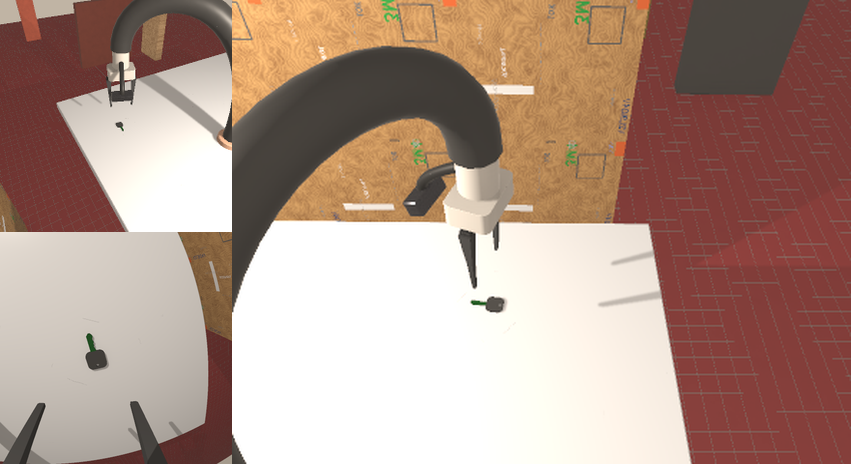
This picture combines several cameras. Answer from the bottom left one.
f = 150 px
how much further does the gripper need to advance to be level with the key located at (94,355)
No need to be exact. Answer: ~9 centimetres
